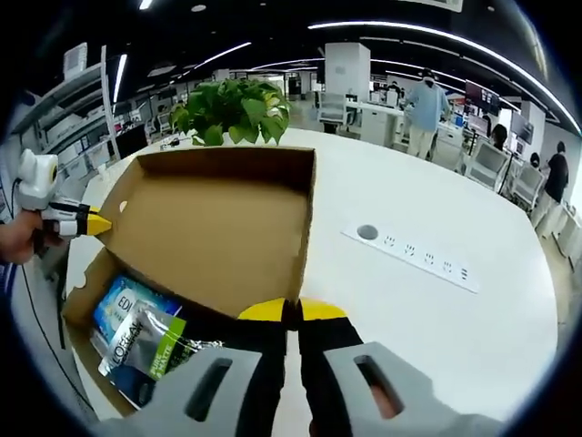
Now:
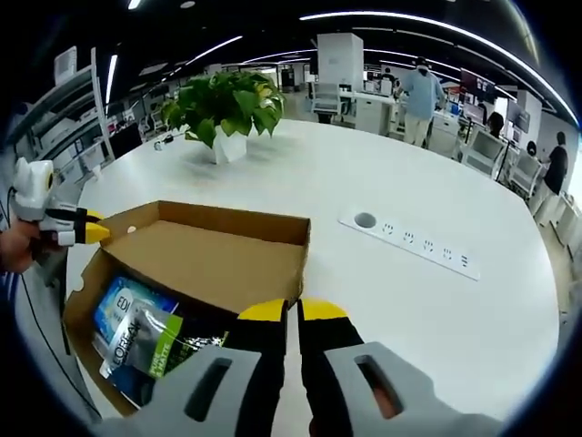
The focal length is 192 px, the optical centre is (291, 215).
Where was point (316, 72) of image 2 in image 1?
[322, 81]
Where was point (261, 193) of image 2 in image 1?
hidden
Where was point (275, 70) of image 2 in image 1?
[282, 78]
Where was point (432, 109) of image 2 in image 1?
[437, 121]
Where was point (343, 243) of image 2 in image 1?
[345, 254]
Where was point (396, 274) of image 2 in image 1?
[396, 285]
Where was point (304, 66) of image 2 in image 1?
[311, 74]
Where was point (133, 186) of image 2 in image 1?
hidden
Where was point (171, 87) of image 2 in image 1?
[178, 90]
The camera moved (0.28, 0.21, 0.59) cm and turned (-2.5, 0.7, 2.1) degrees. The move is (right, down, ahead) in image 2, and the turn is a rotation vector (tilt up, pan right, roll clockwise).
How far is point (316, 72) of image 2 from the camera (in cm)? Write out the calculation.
In image 1: (322, 81)
Lens distortion: too large to triangulate
Depth by eye ≈ 447.7 cm
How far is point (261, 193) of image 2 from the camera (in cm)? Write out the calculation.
In image 1: hidden, so can't triangulate
Depth by eye ≈ 41.4 cm
